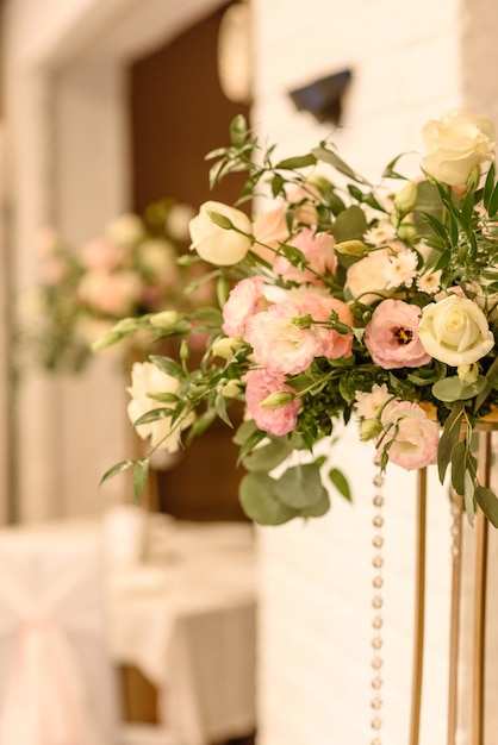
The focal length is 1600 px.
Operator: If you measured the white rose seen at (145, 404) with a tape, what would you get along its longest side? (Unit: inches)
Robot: Approximately 3.3 in.
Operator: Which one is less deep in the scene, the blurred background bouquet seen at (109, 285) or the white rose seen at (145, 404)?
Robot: the white rose
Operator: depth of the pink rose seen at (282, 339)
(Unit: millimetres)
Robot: About 1304 mm from the camera.
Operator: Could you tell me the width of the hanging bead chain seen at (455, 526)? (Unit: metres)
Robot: Probably around 0.009 m.
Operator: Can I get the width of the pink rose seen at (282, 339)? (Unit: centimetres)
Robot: It's about 6.0 cm across.
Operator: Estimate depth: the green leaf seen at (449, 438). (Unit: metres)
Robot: 1.299 m from the camera.
